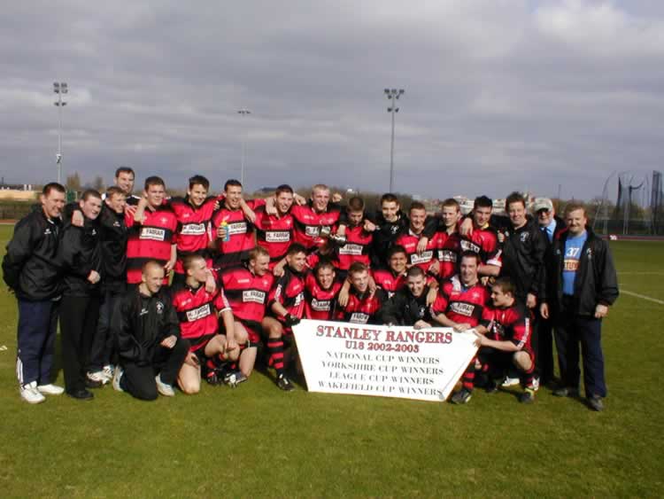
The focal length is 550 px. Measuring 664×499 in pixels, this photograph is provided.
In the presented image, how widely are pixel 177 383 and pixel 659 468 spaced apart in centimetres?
402

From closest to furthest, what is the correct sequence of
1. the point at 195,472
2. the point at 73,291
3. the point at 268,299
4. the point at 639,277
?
the point at 195,472, the point at 73,291, the point at 268,299, the point at 639,277

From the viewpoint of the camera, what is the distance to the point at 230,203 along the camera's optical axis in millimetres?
6305

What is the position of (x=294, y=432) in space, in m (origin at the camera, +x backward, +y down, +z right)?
(-4.23, 1.41, -0.29)

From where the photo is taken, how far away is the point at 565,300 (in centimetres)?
518

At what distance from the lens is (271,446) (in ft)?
13.1

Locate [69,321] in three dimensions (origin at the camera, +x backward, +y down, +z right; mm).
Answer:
(-4836, 629, -2301)

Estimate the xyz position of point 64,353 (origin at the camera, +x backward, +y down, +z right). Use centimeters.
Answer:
(-482, 90, -234)

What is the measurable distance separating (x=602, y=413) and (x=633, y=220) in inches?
1779

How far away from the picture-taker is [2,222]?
1564 inches

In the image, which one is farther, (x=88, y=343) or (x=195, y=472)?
(x=88, y=343)

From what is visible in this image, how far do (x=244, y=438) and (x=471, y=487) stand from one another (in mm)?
1657

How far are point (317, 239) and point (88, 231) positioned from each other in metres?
2.60

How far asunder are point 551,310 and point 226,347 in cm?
321

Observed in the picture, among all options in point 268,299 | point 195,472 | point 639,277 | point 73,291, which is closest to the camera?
point 195,472

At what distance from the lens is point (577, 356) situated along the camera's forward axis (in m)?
5.36

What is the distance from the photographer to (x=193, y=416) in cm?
455

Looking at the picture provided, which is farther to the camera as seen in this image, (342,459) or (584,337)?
(584,337)

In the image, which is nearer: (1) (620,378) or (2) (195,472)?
(2) (195,472)

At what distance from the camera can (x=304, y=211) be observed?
6551 mm

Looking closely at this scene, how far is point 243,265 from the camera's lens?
6094 millimetres

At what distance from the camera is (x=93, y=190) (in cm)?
527

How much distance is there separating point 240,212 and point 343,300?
1.67m
